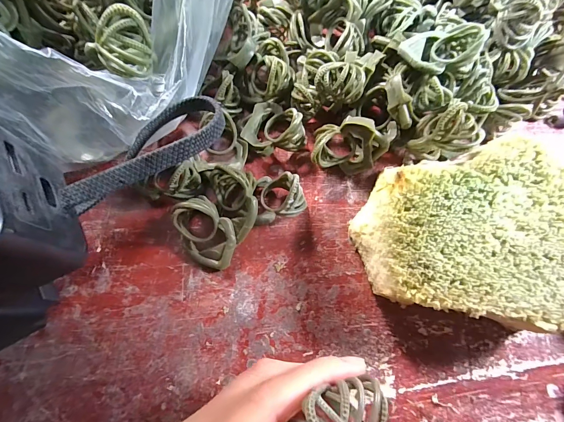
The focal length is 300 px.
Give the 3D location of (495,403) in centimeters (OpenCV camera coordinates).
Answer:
(11.5, 10.4, 16.5)

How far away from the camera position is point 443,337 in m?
0.173

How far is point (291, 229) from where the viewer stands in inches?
7.36

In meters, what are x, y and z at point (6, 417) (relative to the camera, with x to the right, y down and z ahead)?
(-0.139, 0.104, 0.153)

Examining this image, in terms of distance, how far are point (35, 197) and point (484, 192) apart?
7.65 inches

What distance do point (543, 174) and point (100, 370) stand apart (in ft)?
0.836

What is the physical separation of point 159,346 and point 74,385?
0.148 feet

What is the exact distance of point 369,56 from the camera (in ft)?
0.605

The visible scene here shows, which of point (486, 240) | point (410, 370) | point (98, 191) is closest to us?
point (98, 191)

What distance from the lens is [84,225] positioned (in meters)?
0.182

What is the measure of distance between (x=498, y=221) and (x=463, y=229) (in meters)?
0.019

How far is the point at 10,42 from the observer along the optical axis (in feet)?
0.323

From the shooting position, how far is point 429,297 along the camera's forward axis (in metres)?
0.140

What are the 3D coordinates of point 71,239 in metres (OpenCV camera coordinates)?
(-0.081, 0.011, 0.117)

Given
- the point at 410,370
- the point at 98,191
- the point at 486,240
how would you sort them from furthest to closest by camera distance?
the point at 410,370 > the point at 486,240 > the point at 98,191

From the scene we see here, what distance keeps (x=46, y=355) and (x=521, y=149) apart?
274 millimetres

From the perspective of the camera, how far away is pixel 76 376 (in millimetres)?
159

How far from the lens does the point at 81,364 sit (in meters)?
0.161

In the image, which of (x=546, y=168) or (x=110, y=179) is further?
(x=546, y=168)

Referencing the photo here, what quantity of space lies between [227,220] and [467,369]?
0.514 ft

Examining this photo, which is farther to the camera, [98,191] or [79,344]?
[79,344]

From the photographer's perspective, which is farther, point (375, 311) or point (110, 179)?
point (375, 311)

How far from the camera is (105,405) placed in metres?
0.156
